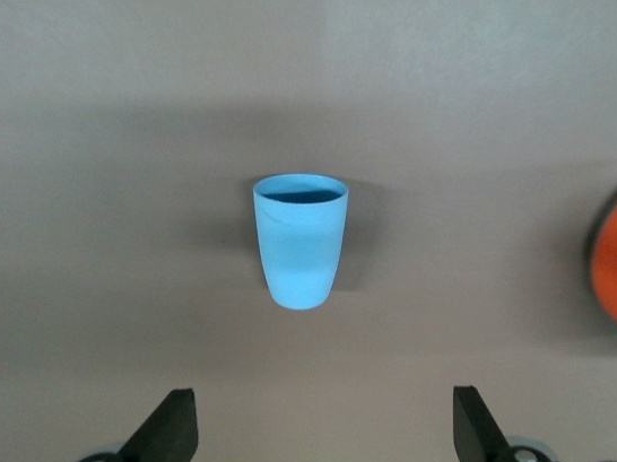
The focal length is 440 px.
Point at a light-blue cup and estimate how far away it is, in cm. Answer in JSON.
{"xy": [300, 208], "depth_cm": 34.4}
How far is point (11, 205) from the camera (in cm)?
40.6
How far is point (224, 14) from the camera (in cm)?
34.2
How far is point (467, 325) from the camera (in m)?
0.45
